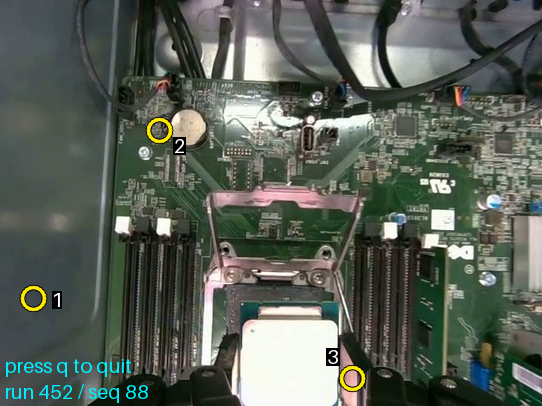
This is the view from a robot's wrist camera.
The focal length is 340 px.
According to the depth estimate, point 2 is 18.7 centimetres from the camera.
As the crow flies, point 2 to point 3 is 15.4 centimetres.
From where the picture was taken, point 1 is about 12.6 centimetres away.
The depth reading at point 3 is 12.2 centimetres.
